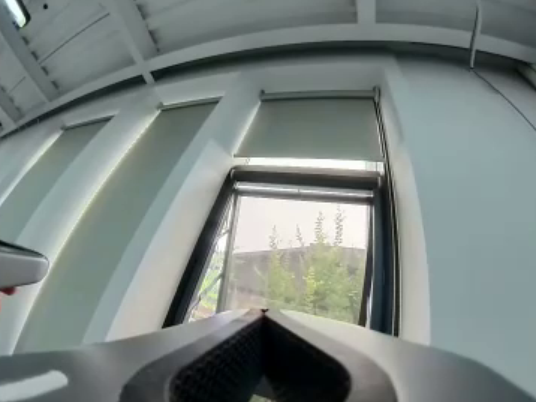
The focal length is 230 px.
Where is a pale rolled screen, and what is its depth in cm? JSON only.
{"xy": [318, 131], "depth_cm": 114.4}
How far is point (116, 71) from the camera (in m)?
1.715
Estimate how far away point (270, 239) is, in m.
1.100
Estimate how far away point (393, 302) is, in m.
0.607
